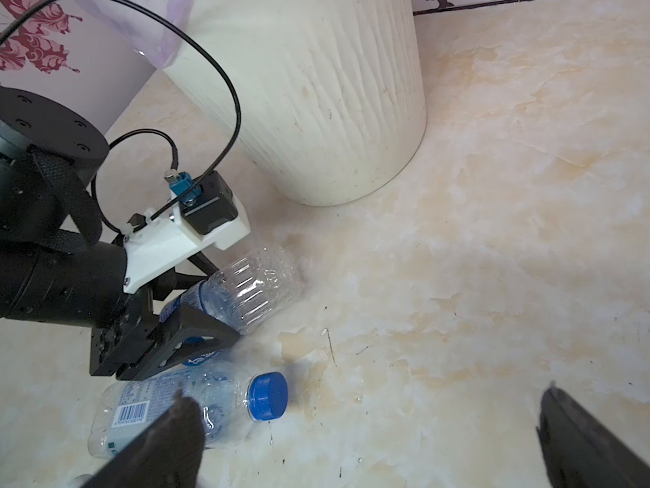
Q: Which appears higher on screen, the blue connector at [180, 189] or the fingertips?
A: the blue connector at [180, 189]
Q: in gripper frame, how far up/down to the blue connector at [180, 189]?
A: down: 2.6cm
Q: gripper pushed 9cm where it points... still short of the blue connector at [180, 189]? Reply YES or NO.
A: YES
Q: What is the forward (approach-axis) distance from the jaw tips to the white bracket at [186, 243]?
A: 15.9cm
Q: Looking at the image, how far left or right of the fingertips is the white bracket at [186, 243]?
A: left: 12.7cm
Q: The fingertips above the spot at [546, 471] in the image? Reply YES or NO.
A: YES
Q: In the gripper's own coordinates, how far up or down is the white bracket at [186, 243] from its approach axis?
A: down: 5.2cm
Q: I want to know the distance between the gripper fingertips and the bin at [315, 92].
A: 23.5cm
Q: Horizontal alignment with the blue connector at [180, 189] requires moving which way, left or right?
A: left
